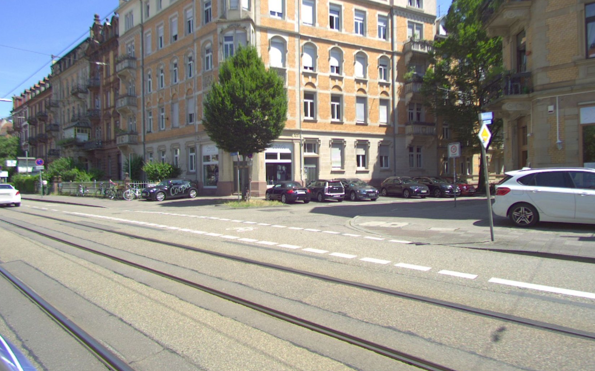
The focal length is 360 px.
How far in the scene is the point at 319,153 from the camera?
96.9ft

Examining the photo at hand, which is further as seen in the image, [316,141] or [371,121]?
[371,121]

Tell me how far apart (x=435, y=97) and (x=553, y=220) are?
2854 centimetres

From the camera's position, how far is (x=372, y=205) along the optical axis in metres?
21.0

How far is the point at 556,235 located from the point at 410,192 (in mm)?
17848

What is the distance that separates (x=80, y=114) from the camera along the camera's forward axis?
4746 cm

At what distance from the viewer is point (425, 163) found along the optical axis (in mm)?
34666

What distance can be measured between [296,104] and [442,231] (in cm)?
2051

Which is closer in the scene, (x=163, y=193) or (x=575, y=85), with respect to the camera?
(x=575, y=85)

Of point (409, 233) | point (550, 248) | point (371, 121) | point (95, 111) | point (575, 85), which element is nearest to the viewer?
point (550, 248)

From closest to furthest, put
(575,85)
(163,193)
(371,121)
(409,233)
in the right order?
(409,233) → (575,85) → (163,193) → (371,121)

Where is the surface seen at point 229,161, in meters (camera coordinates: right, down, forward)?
(-5.16, -1.77, 27.29)

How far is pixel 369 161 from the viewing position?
1252 inches

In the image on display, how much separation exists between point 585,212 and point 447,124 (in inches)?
1159

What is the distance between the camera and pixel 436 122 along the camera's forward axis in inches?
1393

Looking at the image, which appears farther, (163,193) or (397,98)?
(397,98)

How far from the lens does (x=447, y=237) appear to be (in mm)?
8763

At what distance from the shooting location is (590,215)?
8.89 metres

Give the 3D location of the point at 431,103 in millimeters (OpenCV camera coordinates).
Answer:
(11867, -7075, 31588)

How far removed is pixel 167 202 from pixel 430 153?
24800 millimetres

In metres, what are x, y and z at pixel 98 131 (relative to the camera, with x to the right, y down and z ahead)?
(-24.61, -6.51, 43.97)

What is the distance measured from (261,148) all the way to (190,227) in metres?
10.6

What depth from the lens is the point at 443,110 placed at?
29572 millimetres
